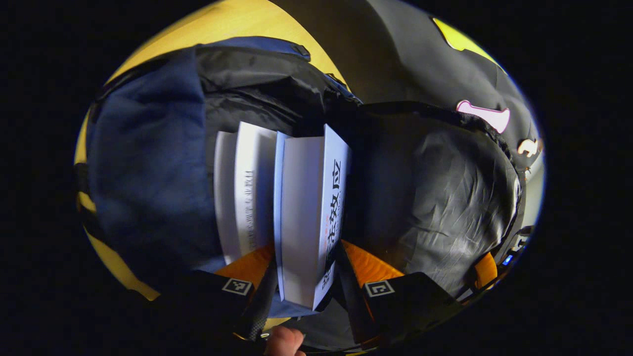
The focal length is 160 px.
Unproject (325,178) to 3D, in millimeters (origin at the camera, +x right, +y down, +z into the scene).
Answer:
(6, -1, 86)

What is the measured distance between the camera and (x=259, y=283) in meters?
0.064

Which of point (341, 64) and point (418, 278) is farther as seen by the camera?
point (341, 64)

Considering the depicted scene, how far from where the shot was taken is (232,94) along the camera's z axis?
0.335 ft

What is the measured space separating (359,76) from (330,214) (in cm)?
47.5

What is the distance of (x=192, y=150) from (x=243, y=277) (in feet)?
0.339

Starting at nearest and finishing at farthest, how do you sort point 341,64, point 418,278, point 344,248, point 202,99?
point 418,278, point 202,99, point 344,248, point 341,64

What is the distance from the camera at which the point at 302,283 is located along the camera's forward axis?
0.306 feet

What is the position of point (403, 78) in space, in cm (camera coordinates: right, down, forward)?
(24.3, -31.6, 29.1)

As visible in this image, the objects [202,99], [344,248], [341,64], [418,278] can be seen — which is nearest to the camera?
[418,278]

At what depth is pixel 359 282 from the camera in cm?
6.7

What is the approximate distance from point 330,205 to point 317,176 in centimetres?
2.6

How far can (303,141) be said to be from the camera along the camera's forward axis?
85 millimetres

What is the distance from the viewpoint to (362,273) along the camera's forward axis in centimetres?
7.8

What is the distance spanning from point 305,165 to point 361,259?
87 millimetres

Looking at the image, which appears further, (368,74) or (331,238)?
(368,74)

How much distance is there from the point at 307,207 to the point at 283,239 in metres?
0.032

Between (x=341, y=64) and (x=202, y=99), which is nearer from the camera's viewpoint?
(x=202, y=99)

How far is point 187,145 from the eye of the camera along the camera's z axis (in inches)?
3.23

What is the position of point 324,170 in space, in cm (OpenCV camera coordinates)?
(0.5, -0.6, 8.3)

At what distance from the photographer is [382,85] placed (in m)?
0.361

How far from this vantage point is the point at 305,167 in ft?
0.283

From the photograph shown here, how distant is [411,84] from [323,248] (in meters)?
0.488
